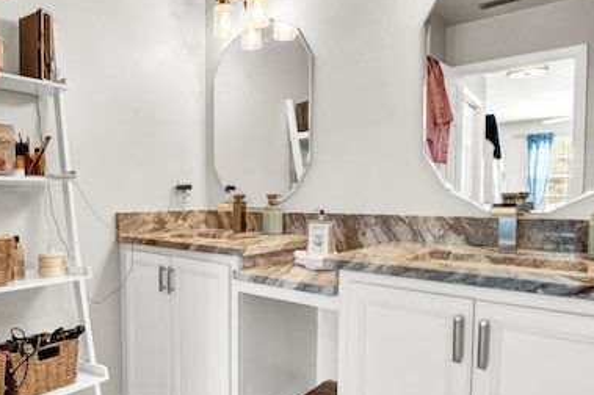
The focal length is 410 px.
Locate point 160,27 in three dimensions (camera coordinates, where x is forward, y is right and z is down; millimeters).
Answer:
(2364, -810, -992)

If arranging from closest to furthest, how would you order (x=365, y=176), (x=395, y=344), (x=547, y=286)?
1. (x=547, y=286)
2. (x=395, y=344)
3. (x=365, y=176)

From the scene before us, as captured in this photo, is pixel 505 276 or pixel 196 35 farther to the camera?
pixel 196 35

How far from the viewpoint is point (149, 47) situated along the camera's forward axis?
230cm

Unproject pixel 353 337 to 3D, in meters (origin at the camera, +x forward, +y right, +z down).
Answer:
(1.38, 0.18, 0.46)

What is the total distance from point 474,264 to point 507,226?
0.36 metres

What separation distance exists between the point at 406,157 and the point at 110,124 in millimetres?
1494

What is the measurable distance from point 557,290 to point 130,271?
179 cm

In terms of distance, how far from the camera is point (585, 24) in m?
1.68

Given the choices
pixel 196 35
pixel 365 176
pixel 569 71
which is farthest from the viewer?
pixel 196 35

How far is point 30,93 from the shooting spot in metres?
1.73

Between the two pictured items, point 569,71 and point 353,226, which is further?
point 353,226

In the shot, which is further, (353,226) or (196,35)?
(196,35)

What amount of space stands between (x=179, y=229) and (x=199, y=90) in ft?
2.99

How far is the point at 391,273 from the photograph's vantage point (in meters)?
1.31

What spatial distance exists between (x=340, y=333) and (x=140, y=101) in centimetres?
165

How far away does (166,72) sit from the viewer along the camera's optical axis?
2.40 metres

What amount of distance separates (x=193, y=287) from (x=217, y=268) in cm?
18

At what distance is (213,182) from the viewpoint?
2.62 meters

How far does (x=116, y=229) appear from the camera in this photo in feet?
6.96

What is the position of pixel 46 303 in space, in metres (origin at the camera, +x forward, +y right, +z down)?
(1.79, -1.19, 0.50)

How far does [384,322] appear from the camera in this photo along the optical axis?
1.33 meters

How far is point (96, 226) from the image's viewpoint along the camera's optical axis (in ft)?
6.63
